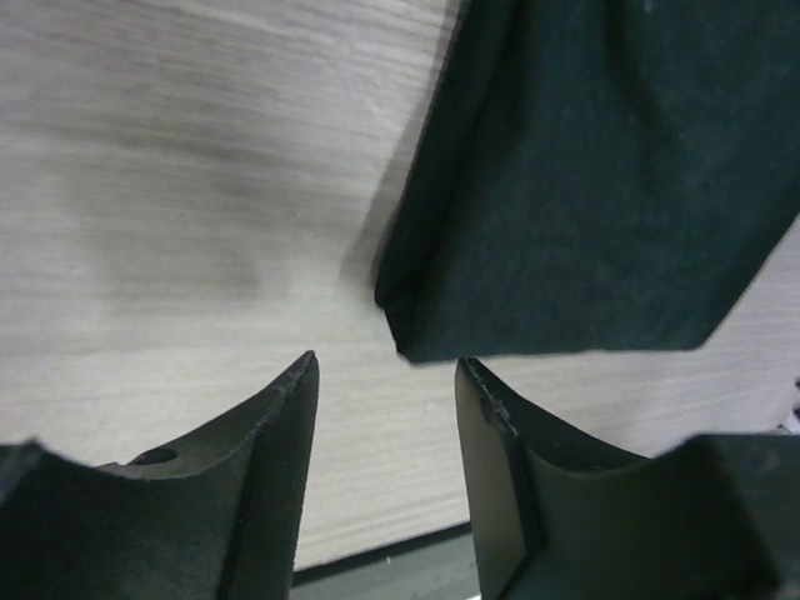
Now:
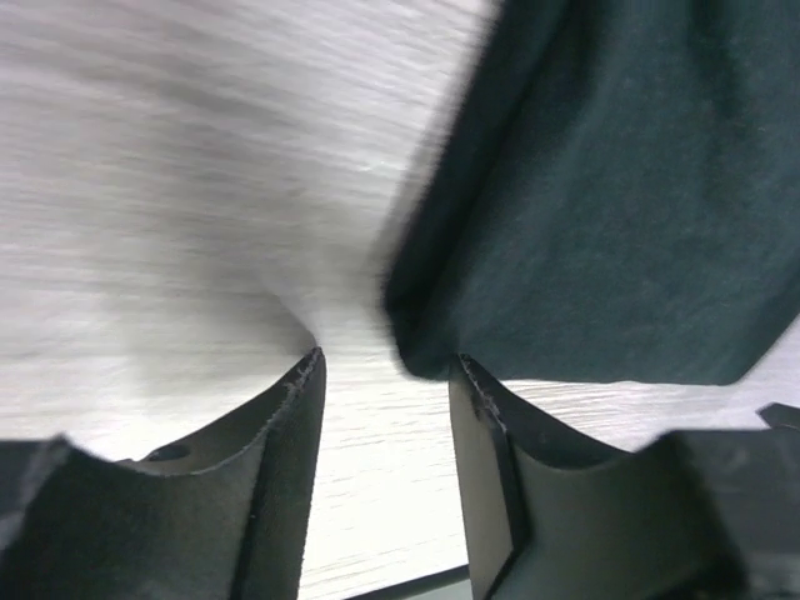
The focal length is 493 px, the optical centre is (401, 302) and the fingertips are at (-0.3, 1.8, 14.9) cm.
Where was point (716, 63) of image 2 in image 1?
[633, 86]
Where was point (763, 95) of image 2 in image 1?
[676, 109]
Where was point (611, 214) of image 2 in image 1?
[565, 214]
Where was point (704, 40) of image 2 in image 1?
[620, 70]
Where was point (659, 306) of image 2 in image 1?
[616, 286]
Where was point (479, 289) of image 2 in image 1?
[460, 287]
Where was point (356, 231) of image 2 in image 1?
[342, 241]
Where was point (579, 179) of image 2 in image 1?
[534, 189]
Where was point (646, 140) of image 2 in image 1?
[586, 151]
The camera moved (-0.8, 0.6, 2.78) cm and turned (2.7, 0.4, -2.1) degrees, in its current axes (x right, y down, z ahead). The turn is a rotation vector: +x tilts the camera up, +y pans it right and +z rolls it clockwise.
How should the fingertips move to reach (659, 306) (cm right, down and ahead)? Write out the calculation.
In image 1: (616, 286)
Lens distortion: small
Without the rotation = (616, 286) rotated by (-2.7, -0.4, 2.1) degrees = (612, 317)
Parallax in x = 612 - 659 = -47 px
Pixels from centre = 612 - 401 = 211 px
Depth = (focal length · move right - pixels from centre · move ahead) / parallax = (493 · (-0.8) - 211 · 2.78) / (-47) = (-394.4 - 586.58) / (-47) = -980.98 / (-47) = 20.9 cm
Right of the camera ≈ 11.1 cm
Down from the camera ≈ 0.2 cm
Offset = (right, down, depth) - fingertips = (11.1, 0.2, 20.9) - (-0.3, 1.8, 14.9) = (11.4, -1.6, 6.0) cm
Between the fingers? no
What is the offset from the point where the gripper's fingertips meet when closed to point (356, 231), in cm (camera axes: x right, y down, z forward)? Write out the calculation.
In image 1: (342, 241)
Lens distortion: small
Without the rotation = (342, 241) rotated by (-2.7, -0.4, 2.1) degrees = (341, 262)
Parallax in y = 262 - 231 = 31 px
Pixels from centre = 262 - 302 = -40 px
Depth = (focal length · move down - pixels from centre · move ahead) / parallax = (493 · 0.6 - (-40) · 2.78) / 31 = (295.8 - (-111.2)) / 31 = 407 / 31 = 13.1 cm
Right of the camera = (x - centre x) · depth / focal length = (356 - 401) · 13.1 / 493 = -1.2 cm
Down from the camera = (y - centre y) · depth / focal length = (231 - 302) · 13.1 / 493 = -1.9 cm
Offset = (right, down, depth) - fingertips = (-1.2, -1.9, 13.1) - (-0.3, 1.8, 14.9) = (-0.9, -3.7, -1.8) cm
Between the fingers? no
